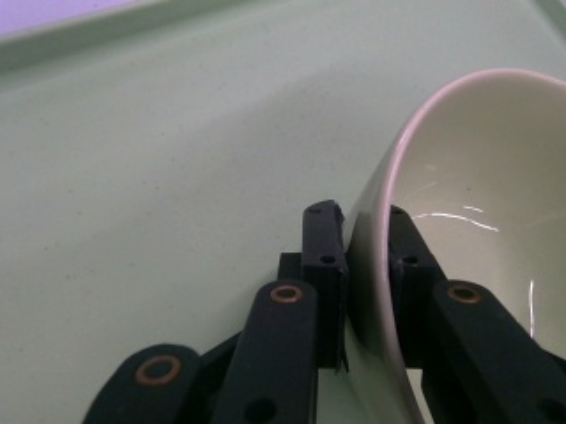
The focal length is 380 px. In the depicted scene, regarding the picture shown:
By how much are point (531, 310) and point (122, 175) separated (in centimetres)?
15.2

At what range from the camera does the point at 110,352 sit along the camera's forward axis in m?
0.105

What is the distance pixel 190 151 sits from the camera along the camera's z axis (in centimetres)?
13.1

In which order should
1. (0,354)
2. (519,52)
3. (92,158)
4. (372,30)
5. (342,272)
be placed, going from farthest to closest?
(519,52)
(372,30)
(92,158)
(0,354)
(342,272)

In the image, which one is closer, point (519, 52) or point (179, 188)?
point (179, 188)

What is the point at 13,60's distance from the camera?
11.8 centimetres

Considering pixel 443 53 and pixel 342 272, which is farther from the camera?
pixel 443 53

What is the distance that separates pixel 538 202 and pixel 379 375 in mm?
96

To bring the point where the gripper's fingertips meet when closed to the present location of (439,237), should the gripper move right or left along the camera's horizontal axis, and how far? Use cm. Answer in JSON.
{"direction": "right", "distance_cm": 3.9}

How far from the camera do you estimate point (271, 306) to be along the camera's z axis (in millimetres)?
67

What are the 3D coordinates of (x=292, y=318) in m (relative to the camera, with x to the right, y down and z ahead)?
(0.002, 0.018, 0.064)

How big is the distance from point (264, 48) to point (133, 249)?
95 millimetres

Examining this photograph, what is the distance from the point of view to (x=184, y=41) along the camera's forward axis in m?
0.145

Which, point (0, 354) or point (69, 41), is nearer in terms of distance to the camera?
point (0, 354)

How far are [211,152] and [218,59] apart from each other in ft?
0.132

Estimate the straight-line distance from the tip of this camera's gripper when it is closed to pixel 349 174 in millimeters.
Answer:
44

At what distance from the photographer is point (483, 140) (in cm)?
11.3

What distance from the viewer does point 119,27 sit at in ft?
0.431

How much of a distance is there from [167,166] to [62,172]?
29 millimetres

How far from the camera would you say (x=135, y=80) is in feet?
0.437

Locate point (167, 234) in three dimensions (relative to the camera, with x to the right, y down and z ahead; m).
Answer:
(-0.035, 0.007, 0.120)

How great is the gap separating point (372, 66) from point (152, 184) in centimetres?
11.3

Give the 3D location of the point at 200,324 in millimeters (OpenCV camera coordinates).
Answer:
(-24, 33, 114)

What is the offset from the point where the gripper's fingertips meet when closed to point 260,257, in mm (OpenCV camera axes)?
(-26, 8, 15)

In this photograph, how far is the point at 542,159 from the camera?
11.4 cm

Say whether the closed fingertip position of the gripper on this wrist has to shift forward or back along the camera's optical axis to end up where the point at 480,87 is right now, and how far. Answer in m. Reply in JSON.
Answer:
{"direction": "back", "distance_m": 0.021}

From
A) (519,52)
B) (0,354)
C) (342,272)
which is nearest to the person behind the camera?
(342,272)
